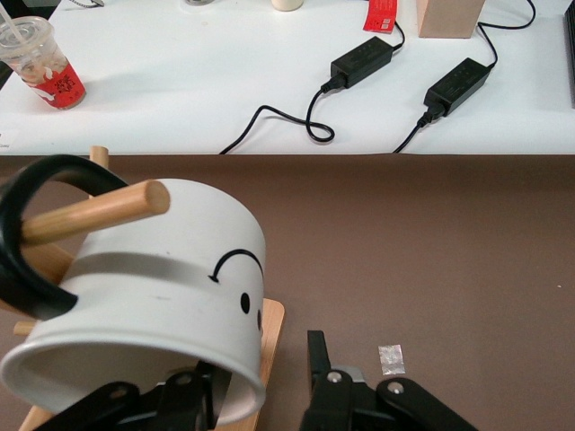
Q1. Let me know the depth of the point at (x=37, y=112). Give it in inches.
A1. 24.0

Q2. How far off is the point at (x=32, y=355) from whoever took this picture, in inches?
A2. 4.9

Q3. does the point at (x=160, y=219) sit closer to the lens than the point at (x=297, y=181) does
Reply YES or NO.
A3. YES

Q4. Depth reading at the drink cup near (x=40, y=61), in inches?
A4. 21.1

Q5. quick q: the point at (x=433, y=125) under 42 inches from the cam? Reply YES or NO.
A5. YES

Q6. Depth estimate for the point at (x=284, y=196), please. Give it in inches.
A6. 19.1

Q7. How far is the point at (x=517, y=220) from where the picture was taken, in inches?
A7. 17.5

